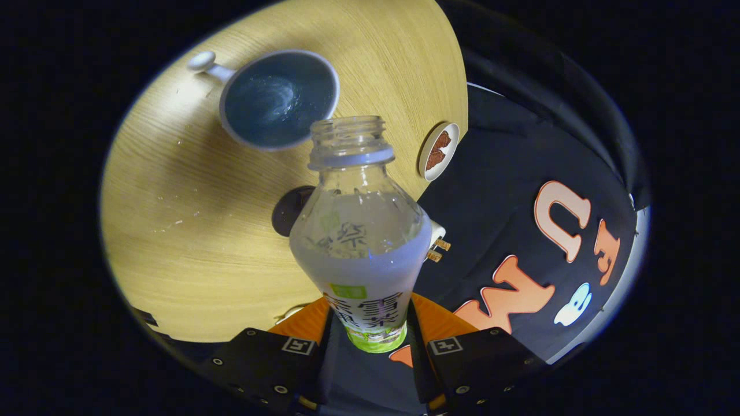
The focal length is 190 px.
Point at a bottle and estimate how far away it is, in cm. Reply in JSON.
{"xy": [361, 231], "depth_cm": 6.8}
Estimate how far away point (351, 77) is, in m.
0.192
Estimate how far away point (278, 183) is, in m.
0.232
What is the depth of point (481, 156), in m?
0.624
